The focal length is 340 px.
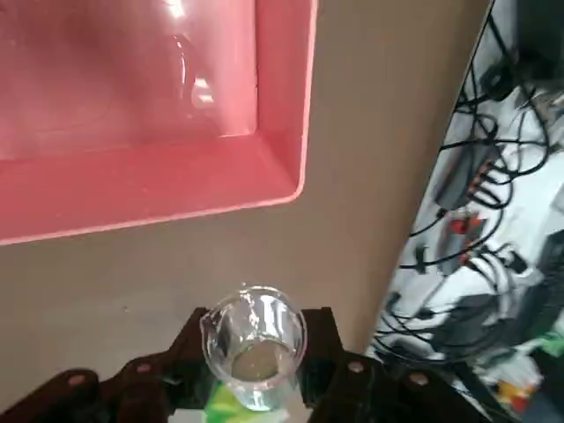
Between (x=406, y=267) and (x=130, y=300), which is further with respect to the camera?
(x=406, y=267)

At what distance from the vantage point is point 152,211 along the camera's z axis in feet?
0.775

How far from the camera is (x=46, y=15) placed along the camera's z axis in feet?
0.747

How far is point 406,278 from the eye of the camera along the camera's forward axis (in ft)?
1.865

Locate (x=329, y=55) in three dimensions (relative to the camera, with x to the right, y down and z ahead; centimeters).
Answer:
(4.0, -14.3, 30.3)

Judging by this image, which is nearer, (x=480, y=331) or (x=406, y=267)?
(x=406, y=267)

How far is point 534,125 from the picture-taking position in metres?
0.426

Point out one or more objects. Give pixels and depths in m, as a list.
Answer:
- waste liquid container (158, 181): 0.264 m

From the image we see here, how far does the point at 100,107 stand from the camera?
270 mm

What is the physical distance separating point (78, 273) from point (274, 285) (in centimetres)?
23.8

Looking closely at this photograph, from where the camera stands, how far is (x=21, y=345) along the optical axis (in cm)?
40.0

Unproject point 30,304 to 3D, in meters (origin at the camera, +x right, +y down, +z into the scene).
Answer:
(-0.277, 0.097, 0.368)

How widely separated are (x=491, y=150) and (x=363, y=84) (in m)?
0.196

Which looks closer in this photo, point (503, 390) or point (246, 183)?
point (246, 183)

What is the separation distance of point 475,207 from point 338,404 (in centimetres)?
48.8

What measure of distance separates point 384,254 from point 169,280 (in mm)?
304

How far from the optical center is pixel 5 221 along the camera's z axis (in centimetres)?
22.1

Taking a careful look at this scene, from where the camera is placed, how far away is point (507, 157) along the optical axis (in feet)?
1.421
